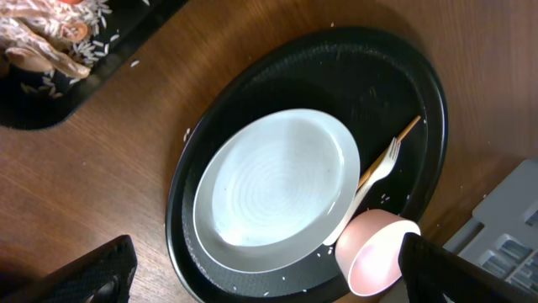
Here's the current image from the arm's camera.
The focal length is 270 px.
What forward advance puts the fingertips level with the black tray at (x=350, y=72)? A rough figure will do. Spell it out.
twenty-one centimetres
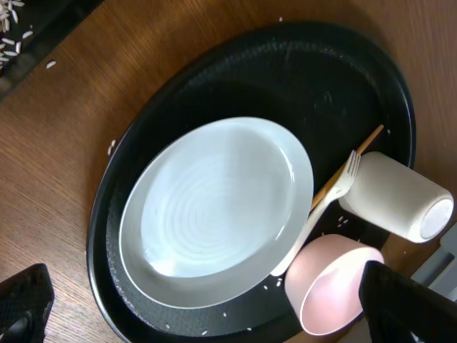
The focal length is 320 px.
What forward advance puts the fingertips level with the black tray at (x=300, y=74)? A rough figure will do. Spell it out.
twenty-one centimetres
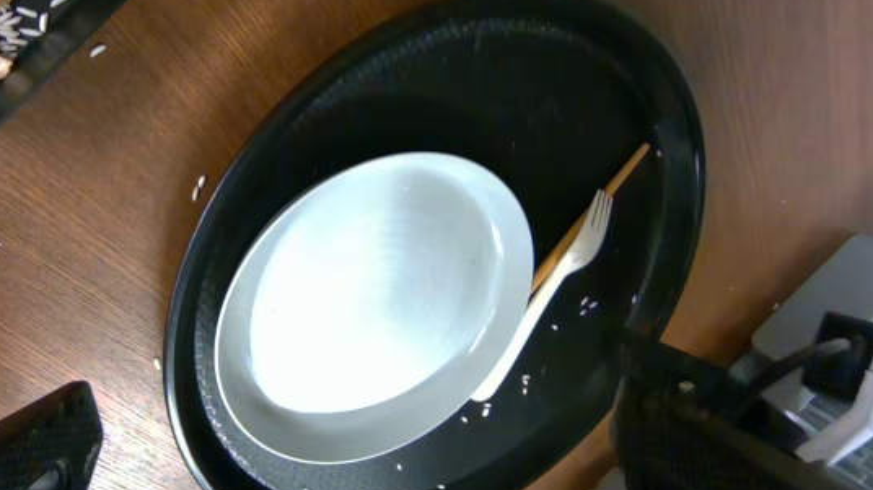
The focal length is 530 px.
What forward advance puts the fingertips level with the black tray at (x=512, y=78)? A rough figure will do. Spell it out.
twenty-one centimetres
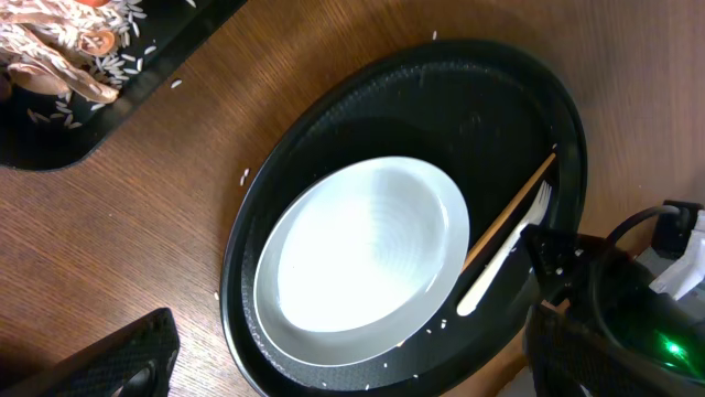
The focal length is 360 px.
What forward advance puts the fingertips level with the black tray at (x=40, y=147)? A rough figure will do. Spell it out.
nine centimetres
